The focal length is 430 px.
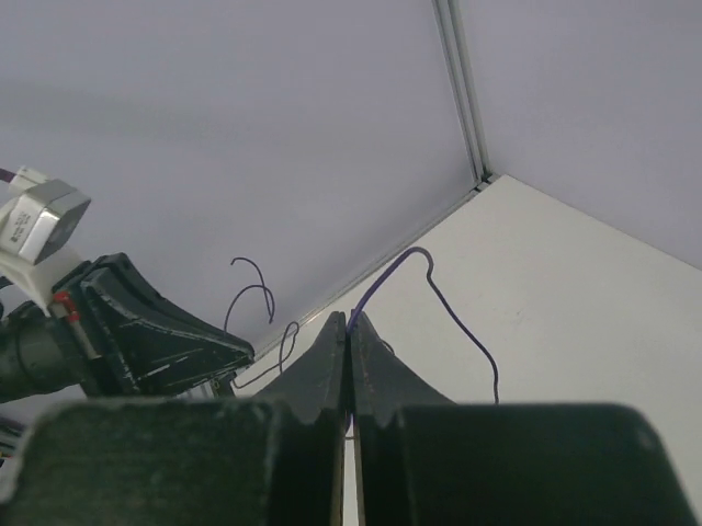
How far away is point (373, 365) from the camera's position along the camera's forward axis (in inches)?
3.72

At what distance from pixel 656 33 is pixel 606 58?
70mm

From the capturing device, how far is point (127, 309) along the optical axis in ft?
0.891

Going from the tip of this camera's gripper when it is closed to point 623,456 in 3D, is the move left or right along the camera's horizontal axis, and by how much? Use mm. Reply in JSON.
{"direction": "right", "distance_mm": 21}

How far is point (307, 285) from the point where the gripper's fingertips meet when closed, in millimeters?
747

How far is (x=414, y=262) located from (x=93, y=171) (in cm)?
55.1

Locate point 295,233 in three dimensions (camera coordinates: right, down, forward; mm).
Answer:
(-107, -66, 806)

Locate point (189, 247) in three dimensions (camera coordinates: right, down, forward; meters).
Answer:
(-0.273, -0.036, 0.714)

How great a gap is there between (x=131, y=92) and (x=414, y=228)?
598 mm

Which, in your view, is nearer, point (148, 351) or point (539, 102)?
point (148, 351)

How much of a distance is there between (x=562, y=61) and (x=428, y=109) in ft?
0.838

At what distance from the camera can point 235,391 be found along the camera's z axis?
31.47 inches

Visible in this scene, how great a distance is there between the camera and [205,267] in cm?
75.2

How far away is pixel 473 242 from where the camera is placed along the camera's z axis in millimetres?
808

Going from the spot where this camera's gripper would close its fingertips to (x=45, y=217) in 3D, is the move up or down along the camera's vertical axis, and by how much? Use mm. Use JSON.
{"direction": "up", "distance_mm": 46}

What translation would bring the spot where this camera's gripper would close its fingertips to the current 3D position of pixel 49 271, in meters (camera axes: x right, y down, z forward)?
(-0.182, -0.016, 0.107)

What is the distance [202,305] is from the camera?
0.789 meters

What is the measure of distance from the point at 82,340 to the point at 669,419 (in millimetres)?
628

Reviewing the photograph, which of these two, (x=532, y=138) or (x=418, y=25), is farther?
(x=532, y=138)

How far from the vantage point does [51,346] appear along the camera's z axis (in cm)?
26.5

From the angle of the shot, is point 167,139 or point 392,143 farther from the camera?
point 392,143

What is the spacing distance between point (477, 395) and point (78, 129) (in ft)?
2.147

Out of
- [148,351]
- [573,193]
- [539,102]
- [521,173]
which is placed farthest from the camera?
[521,173]

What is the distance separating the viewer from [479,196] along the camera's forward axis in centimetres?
88.0

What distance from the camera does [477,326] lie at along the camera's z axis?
695 mm

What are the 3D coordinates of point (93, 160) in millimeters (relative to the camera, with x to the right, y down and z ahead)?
(-351, -147, 575)

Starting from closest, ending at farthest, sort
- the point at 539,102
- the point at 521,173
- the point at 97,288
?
the point at 97,288, the point at 539,102, the point at 521,173
